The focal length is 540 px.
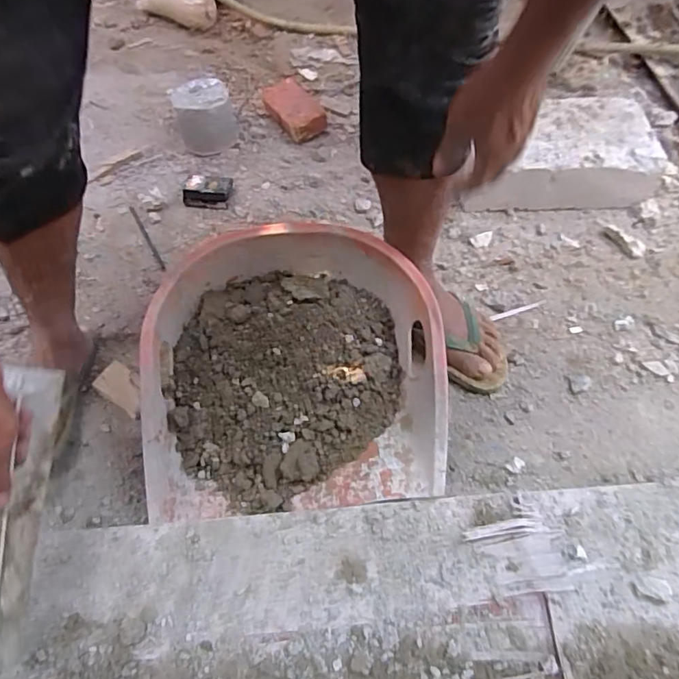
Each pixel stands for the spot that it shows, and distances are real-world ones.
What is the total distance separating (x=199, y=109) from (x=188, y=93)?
0.118 feet

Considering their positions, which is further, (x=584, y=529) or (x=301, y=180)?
(x=301, y=180)

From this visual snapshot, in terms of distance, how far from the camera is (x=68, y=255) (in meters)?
0.675

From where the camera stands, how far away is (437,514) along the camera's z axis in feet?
2.161

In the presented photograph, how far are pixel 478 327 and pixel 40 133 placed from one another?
633 mm

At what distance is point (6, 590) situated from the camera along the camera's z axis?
498 millimetres

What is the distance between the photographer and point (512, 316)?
0.923 meters

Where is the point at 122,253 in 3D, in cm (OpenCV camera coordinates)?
(-40.5, -15.6, 99.0)

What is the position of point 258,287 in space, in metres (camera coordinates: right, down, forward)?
(-0.129, -0.076, 0.839)

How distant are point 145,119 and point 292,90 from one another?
0.330 metres

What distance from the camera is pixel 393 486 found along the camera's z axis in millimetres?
678

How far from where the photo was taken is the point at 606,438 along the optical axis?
2.534 ft

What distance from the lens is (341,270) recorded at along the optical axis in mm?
878

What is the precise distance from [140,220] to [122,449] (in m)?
0.477

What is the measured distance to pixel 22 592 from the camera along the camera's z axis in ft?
1.663

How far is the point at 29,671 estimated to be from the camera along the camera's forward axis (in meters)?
0.532

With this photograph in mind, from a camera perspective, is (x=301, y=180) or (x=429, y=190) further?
(x=301, y=180)

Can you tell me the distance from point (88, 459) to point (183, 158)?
66.8cm

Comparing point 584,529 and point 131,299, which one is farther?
point 131,299

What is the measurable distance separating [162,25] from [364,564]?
4.759ft

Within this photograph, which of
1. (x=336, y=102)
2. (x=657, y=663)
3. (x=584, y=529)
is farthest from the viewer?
(x=336, y=102)

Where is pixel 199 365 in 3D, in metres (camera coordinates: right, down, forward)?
(-0.204, 0.040, 0.768)

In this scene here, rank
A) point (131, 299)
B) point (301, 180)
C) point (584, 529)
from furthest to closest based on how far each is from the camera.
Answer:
point (301, 180) > point (131, 299) > point (584, 529)
